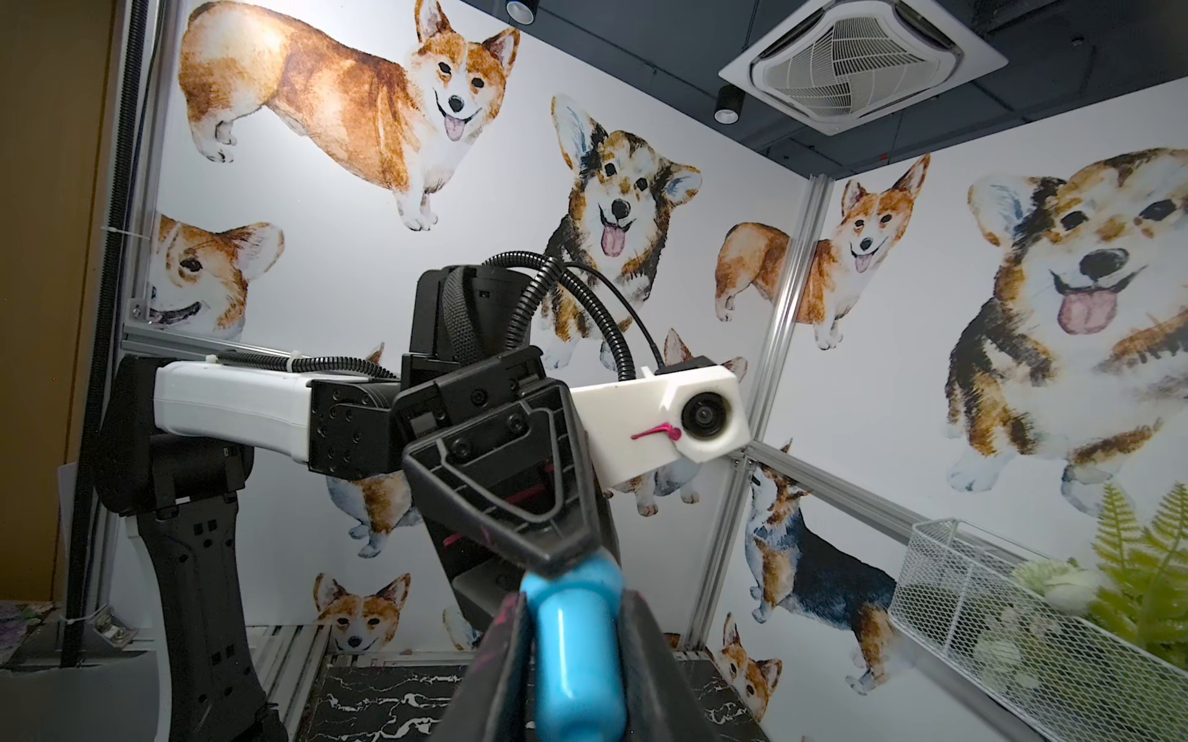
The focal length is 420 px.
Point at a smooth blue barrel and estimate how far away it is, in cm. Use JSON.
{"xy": [571, 642], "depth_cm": 7.9}
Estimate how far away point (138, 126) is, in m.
0.503
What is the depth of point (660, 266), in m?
0.740
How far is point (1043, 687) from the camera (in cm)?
35.8
